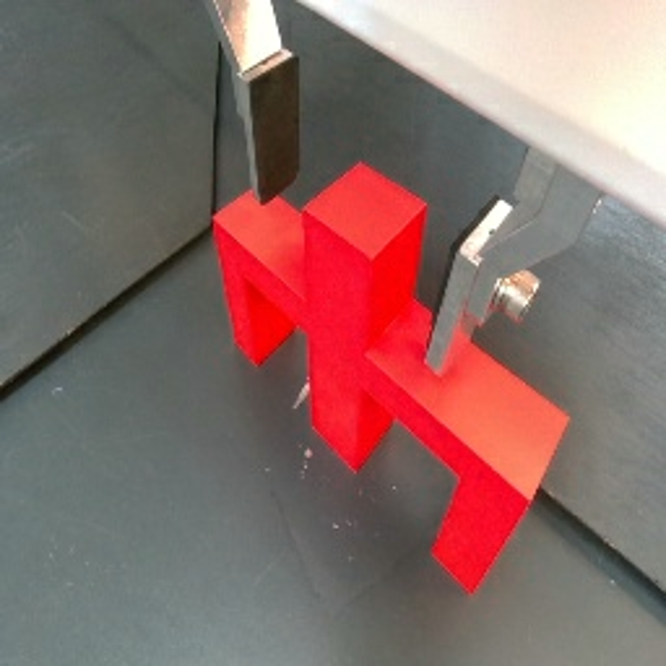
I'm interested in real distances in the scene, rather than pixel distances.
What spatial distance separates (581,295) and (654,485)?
6.5cm

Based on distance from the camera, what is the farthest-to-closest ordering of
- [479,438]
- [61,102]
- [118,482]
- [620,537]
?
[61,102] → [118,482] → [620,537] → [479,438]

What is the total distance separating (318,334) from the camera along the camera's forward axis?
6.57 inches

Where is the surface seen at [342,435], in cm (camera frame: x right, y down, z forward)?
(0.8, 3.5, 19.2)

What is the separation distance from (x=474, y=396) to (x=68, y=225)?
0.760 ft

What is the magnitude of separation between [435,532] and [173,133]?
0.245 meters

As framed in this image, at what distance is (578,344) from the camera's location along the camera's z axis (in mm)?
181

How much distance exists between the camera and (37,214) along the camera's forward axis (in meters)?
0.227

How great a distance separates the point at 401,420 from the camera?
0.493 ft

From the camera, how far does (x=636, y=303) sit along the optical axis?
0.171 meters

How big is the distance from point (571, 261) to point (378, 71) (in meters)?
0.131

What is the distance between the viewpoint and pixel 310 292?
0.515 ft

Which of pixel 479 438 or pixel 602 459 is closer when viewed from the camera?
pixel 479 438

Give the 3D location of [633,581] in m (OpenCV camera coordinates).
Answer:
(0.132, 0.079, 0.173)

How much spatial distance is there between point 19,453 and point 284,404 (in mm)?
134

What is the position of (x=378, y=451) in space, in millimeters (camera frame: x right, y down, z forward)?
(27, 44, 205)

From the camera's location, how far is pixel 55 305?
23.0cm

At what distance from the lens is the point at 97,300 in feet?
0.795

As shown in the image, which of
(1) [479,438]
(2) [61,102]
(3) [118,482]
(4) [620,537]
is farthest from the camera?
(2) [61,102]

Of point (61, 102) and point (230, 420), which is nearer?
point (230, 420)

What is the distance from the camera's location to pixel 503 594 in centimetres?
17.1

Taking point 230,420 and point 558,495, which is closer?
point 558,495

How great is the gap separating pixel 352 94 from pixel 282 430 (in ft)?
0.502
